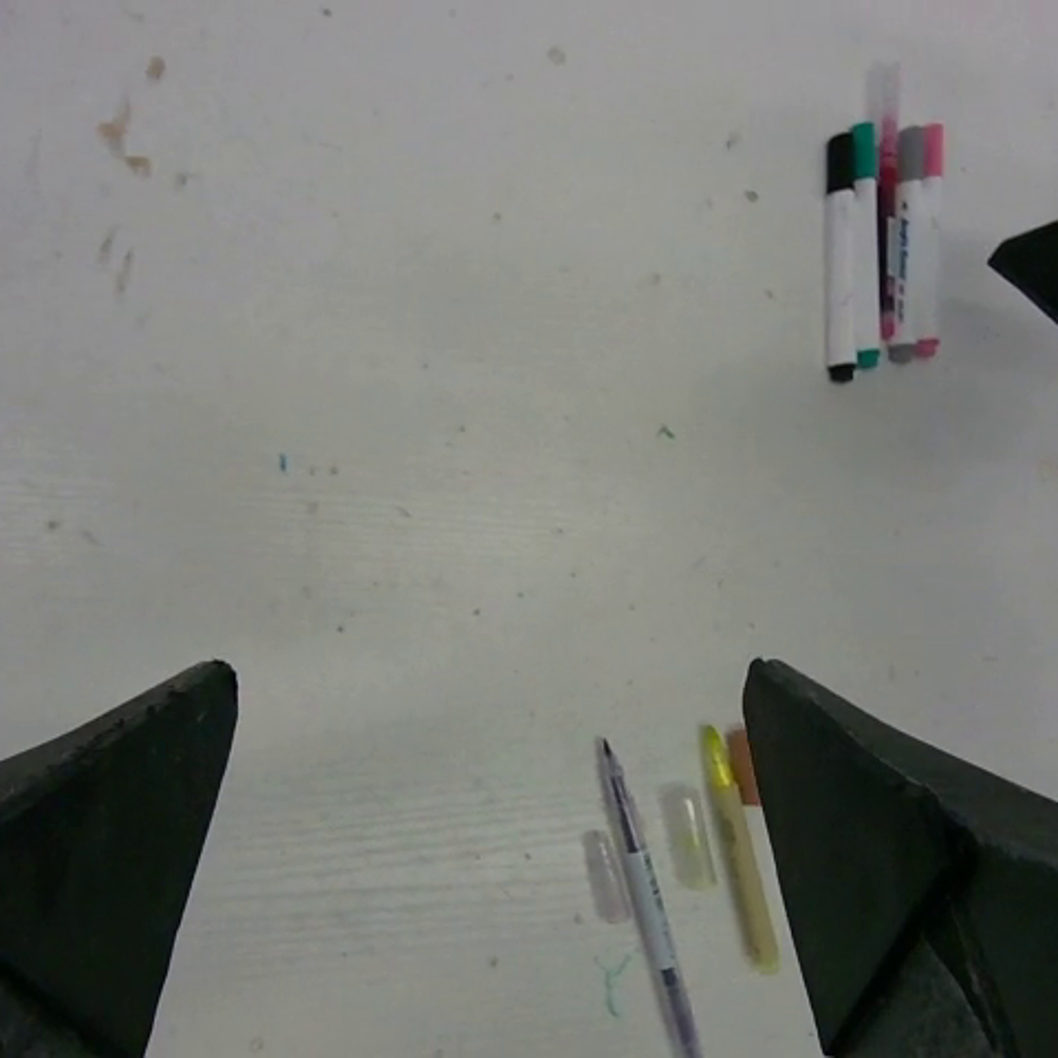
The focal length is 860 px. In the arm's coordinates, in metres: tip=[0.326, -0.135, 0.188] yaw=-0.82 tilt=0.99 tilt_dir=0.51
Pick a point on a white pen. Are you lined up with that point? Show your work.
White pen: pixel (646, 898)
Spot straight below the gripper: (352, 651)
Error right in the image ≈ 0.119 m
Error up in the image ≈ -0.098 m
Image right, in the arm's axes = (cos(yaw), sin(yaw)) = (cos(-0.82), sin(-0.82)) = (0.682, -0.731)
Image up, in the arm's axes = (-sin(yaw), cos(yaw)) = (0.731, 0.682)
Move = error right × image right + error up × image up = 0.119 × (0.682, -0.731) + (-0.098) × (0.731, 0.682) = (0.010, -0.154) m
Target = tip + move = (0.326, -0.135) + (0.010, -0.154) = (0.336, -0.289) m
Distance to move = √(0.010² + (-0.154)²) = 0.154 m
Lined up (within 0.02 m)? 0.154 ≥ 0.02, so no
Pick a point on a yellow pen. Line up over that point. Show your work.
Yellow pen: pixel (728, 814)
Spot straight below the gripper: (352, 651)
Error right in the image ≈ 0.154 m
Error up in the image ≈ -0.067 m
Image right, in the arm's axes = (cos(yaw), sin(yaw)) = (cos(-0.82), sin(-0.82)) = (0.682, -0.731)
Image up, in the arm's axes = (-sin(yaw), cos(yaw)) = (0.731, 0.682)
Move = error right × image right + error up × image up = 0.154 × (0.682, -0.731) + (-0.067) × (0.731, 0.682) = (0.056, -0.158) m
Target = tip + move = (0.326, -0.135) + (0.056, -0.158) = (0.382, -0.293) m
Distance to move = √(0.056² + (-0.158)²) = 0.168 m
Already lined up (within 0.02 m)? 0.168 ≥ 0.02, so no
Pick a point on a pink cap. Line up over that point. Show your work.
Pink cap: pixel (929, 131)
Spot straight below the gripper: (352, 651)
Error right in the image ≈ 0.280 m
Error up in the image ≈ 0.262 m
Image right, in the arm's axes = (cos(yaw), sin(yaw)) = (cos(-0.82), sin(-0.82)) = (0.682, -0.731)
Image up, in the arm's axes = (-sin(yaw), cos(yaw)) = (0.731, 0.682)
Move = error right × image right + error up × image up = 0.280 × (0.682, -0.731) + 0.262 × (0.731, 0.682) = (0.382, -0.026) m
Target = tip + move = (0.326, -0.135) + (0.382, -0.026) = (0.708, -0.161) m
Distance to move = √(0.382² + (-0.026)²) = 0.383 m
Already lined up (within 0.02 m)? 0.383 ≥ 0.02, so no
